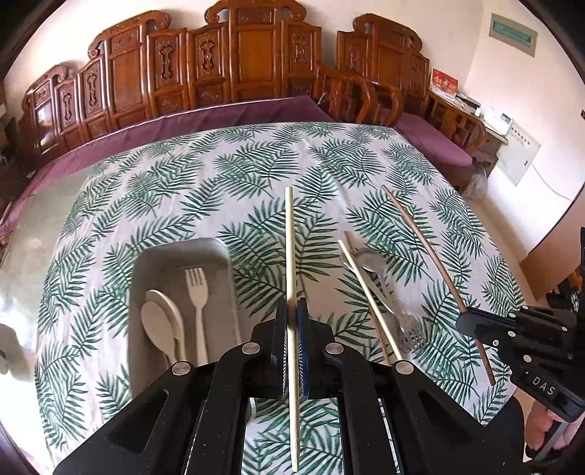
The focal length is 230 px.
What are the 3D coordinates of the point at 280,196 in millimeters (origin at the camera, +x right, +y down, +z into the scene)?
(-20, -89, 377)

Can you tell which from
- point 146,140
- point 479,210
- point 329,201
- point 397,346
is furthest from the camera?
point 479,210

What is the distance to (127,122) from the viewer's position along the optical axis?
0.84 m

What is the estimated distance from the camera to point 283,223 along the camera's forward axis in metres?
0.34

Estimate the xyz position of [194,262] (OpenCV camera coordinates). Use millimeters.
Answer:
(-123, 17, 265)

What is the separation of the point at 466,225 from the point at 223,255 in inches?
19.46

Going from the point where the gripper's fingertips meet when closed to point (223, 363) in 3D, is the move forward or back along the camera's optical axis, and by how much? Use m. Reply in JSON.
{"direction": "back", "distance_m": 0.060}

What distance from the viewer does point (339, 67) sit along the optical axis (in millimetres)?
941

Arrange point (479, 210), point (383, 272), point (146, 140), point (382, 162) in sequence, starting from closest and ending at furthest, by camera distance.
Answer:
1. point (383, 272)
2. point (382, 162)
3. point (146, 140)
4. point (479, 210)

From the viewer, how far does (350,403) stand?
0.05 metres

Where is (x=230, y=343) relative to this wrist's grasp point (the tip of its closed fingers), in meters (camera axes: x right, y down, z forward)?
(-0.069, 0.072, 0.101)

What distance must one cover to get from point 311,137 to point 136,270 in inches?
19.31

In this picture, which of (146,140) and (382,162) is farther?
(146,140)

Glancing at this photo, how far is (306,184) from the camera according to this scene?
15.86 inches

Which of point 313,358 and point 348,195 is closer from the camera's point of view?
point 313,358

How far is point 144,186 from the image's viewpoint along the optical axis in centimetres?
37.8

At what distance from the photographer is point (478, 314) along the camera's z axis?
122mm

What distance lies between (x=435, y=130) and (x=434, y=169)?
2.757ft

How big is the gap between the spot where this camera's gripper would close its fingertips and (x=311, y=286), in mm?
156

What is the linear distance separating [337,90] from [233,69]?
0.54 m

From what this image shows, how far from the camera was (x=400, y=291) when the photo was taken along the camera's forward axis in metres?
0.29

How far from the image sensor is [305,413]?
193 millimetres

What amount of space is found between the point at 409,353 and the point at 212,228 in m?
0.33

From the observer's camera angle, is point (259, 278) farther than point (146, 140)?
No

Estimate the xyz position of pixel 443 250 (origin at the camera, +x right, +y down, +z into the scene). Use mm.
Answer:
(273, 2, 340)

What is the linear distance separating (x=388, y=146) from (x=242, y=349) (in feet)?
2.09

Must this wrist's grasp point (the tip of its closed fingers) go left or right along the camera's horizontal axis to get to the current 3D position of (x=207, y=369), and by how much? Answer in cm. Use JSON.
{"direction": "left", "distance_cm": 3.2}
